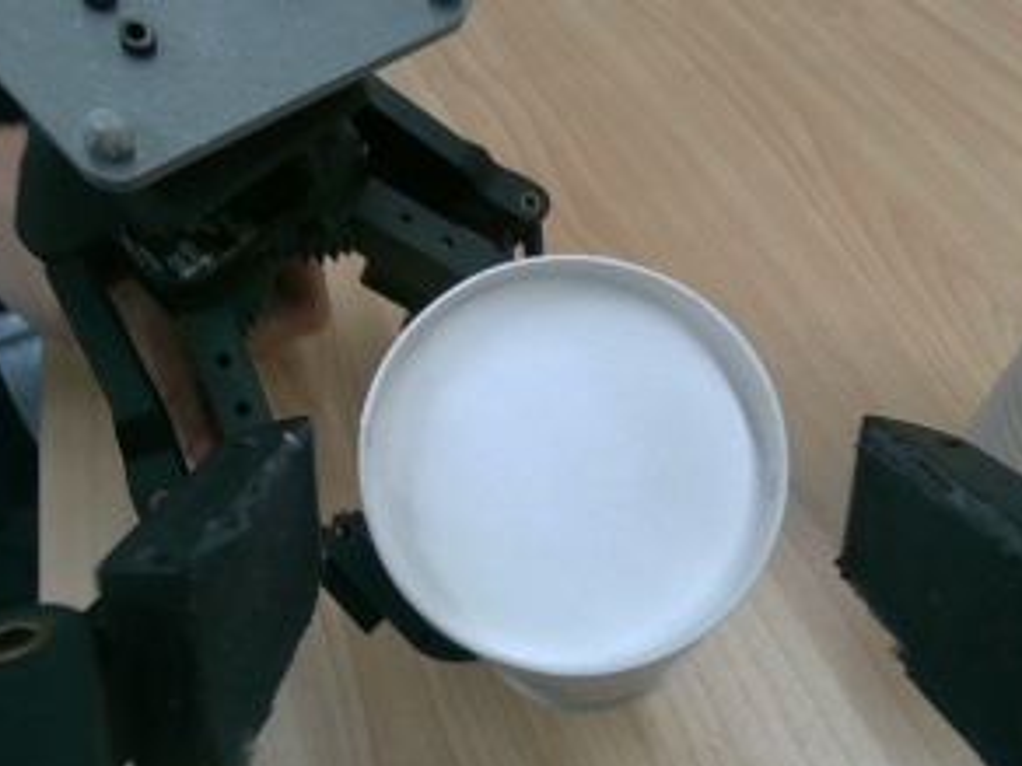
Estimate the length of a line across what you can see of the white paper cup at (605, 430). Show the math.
True size ≈ 7.3 cm
Endpoints: (422, 614), (719, 317)
Size in pixels = sqrt((719 - 422)^2 + (614 - 317)^2) = 420 px
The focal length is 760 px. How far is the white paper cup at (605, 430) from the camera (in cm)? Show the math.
Distance from the camera = focal length * true size / size in pixels = 760 * 7.3 / 420 = 13.2 cm
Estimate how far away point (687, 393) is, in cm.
13.6
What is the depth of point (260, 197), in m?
0.15
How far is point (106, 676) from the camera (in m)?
0.07
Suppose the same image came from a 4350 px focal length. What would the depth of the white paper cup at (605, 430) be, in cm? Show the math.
Distance from the camera = focal length * true size / size in pixels = 4350 * 7.3 / 420 = 75.6 cm
